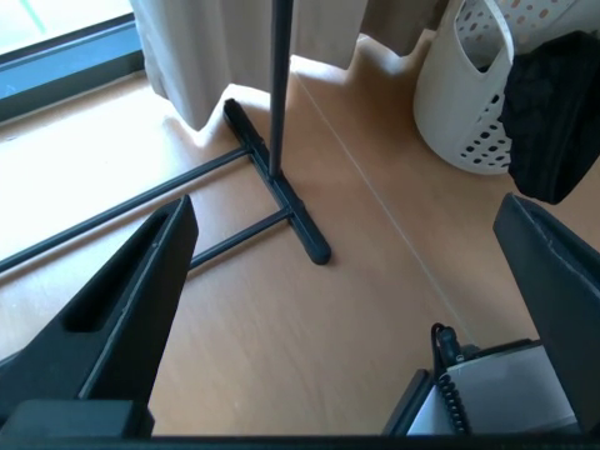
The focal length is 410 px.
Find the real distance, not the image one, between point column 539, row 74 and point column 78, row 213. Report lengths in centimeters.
My estimate is 85.7 cm.
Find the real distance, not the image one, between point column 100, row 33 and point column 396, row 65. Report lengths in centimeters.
My estimate is 69.6 cm.
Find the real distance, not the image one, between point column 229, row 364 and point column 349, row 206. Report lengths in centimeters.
My estimate is 39.9 cm.
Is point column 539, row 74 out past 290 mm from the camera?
yes
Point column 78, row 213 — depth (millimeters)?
I'd estimate 838 mm.
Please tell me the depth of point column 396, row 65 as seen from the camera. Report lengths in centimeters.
102.3 cm or so.
